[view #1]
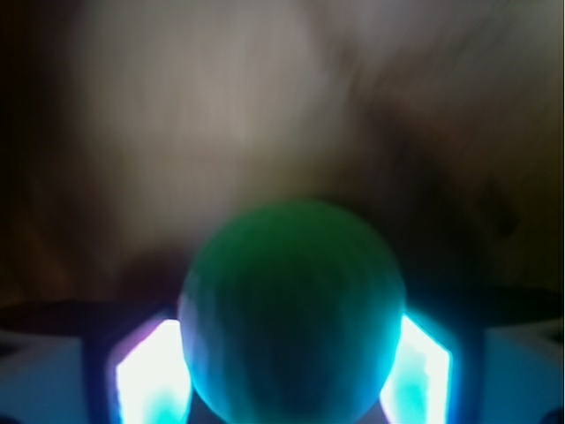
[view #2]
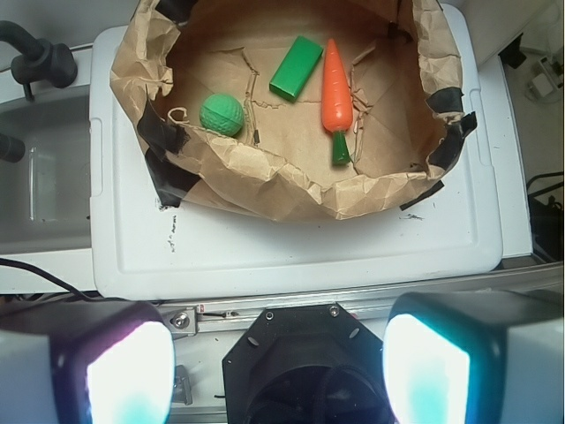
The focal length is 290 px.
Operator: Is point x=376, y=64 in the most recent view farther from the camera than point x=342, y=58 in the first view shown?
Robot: Yep
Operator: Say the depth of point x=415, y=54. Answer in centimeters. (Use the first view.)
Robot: 7.4 cm
